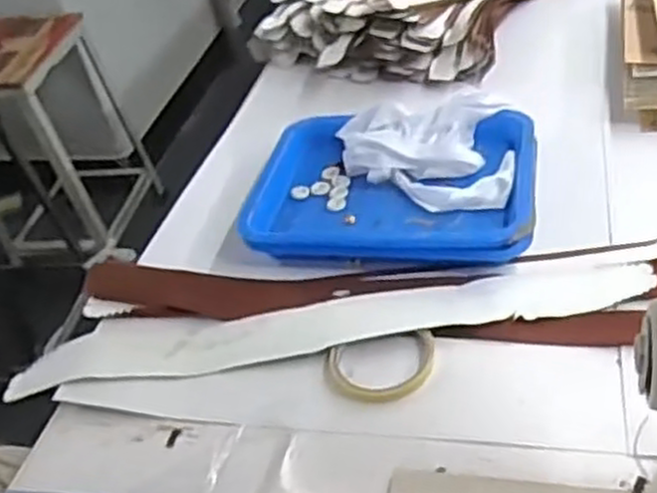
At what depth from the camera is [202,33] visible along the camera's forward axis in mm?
2289

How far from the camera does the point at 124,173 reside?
6.220ft

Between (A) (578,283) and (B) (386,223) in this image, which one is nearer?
(A) (578,283)

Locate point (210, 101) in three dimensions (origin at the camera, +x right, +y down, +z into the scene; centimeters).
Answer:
(-35.1, -44.2, 234.8)

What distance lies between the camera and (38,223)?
1838 millimetres

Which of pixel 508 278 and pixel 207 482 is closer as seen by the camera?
pixel 207 482

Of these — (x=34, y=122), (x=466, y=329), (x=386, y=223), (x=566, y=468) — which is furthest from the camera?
(x=34, y=122)

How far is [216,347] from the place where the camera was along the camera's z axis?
27.08 inches

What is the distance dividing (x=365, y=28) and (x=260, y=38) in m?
0.162

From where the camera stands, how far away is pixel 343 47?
0.966 m

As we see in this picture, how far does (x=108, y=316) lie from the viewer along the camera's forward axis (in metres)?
0.708

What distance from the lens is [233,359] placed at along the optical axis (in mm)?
678

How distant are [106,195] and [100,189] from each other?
0.089ft

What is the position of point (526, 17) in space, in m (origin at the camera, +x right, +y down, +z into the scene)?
(0.269, -0.312, 1.007)

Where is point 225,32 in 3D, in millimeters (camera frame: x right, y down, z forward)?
(-318, -672, 2414)

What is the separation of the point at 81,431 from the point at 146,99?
1496 mm

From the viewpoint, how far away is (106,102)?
6.196ft

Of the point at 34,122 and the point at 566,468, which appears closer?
the point at 566,468

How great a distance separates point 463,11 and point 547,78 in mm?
154

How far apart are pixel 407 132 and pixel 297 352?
276 millimetres

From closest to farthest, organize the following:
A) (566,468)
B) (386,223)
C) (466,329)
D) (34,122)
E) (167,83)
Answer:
(566,468) → (466,329) → (386,223) → (34,122) → (167,83)

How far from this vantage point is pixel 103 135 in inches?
77.64

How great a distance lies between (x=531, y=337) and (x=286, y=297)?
0.247 meters
